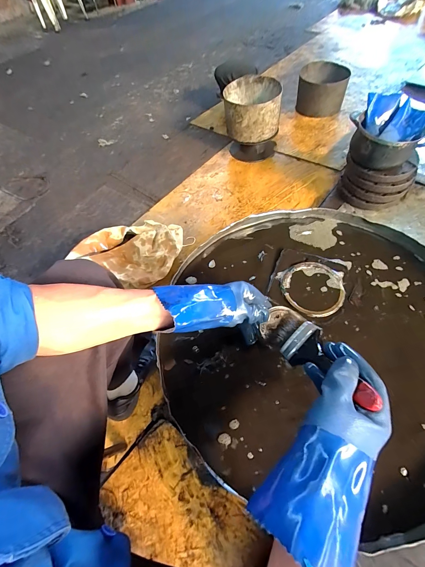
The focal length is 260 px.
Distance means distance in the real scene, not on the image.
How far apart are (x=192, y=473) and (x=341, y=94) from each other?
1951 mm

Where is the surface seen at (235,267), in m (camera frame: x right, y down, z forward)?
(0.051, -0.035, 0.579)

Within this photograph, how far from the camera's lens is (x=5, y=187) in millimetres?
1454

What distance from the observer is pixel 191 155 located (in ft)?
4.868

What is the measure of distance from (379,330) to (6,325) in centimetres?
56.1

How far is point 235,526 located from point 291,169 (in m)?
1.449

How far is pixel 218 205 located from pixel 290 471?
1168 mm

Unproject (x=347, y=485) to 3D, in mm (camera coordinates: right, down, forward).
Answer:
(125, 188, 244)

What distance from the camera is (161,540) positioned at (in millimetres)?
646

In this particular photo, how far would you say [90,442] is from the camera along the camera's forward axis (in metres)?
0.433

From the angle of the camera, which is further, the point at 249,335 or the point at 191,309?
the point at 249,335

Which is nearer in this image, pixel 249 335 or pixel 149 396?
pixel 249 335

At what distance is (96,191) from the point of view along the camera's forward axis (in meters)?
1.397

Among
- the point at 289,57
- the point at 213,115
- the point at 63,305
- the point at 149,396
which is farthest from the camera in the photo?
the point at 289,57

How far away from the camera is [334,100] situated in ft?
5.026

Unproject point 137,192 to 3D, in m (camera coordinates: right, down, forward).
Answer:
(-0.387, -0.472, 1.357)

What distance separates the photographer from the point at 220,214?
1.253 meters

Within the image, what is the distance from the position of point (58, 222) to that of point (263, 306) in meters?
1.237

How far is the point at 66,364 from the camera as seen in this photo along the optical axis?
412 mm

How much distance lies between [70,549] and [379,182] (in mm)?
1304

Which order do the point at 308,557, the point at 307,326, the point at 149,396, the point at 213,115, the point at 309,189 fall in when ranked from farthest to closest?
the point at 213,115 > the point at 309,189 > the point at 149,396 > the point at 307,326 > the point at 308,557

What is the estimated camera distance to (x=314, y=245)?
59.5 cm

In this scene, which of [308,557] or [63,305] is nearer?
[308,557]
